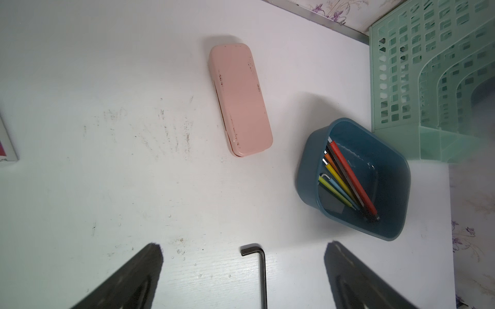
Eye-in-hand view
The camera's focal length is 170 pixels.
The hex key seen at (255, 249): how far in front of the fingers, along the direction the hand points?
12.9 cm.

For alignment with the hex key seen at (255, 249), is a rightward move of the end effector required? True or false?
True.

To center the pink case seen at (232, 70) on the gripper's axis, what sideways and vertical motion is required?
Left by 1.8 cm and up by 7.3 cm.

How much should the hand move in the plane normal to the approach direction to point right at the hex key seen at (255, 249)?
Right by 1.8 cm and down by 17.9 cm.

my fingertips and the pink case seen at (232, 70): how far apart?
24.1 cm.

